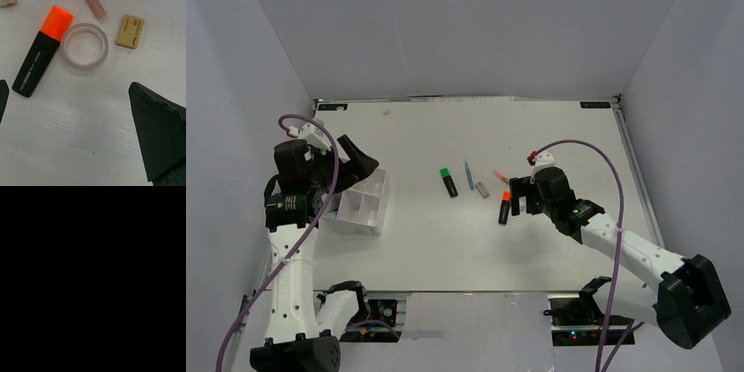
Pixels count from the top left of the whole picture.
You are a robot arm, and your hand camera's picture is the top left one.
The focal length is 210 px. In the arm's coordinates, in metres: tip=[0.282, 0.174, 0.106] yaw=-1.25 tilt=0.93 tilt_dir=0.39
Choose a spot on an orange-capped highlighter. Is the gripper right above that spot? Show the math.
Orange-capped highlighter: at (42, 52)
Spot straight below the gripper: (78, 81)
Offset right in the picture ≈ -0.039 m
Offset up in the picture ≈ 0.032 m
Picture right, in the arm's axes = (cos(yaw), sin(yaw)) = (cos(-1.25), sin(-1.25)) = (0.315, -0.949)
Picture up, in the arm's axes = (-sin(yaw), cos(yaw)) = (0.949, 0.315)
Move = offset right · picture right + offset up · picture up = -0.039 · (0.315, -0.949) + 0.032 · (0.949, 0.315) = (0.018, 0.047) m
Target = tip + move = (0.282, 0.174) + (0.018, 0.047) = (0.300, 0.221) m
Length of the move = √(0.018² + 0.047²) = 0.050 m
Lined up (within 0.02 m)? 0.050 ≥ 0.02, so no
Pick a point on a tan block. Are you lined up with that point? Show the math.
Tan block: at (130, 30)
Spot straight below the gripper: (78, 81)
Offset right in the picture ≈ 0.055 m
Offset up in the picture ≈ 0.055 m
Picture right, in the arm's axes = (cos(yaw), sin(yaw)) = (cos(-1.25), sin(-1.25)) = (0.315, -0.949)
Picture up, in the arm's axes = (-sin(yaw), cos(yaw)) = (0.949, 0.315)
Move = offset right · picture right + offset up · picture up = 0.055 · (0.315, -0.949) + 0.055 · (0.949, 0.315) = (0.070, -0.035) m
Target = tip + move = (0.282, 0.174) + (0.070, -0.035) = (0.352, 0.139) m
Length of the move = √(0.070² + (-0.035)²) = 0.078 m
Lined up (within 0.02 m)? 0.078 ≥ 0.02, so no
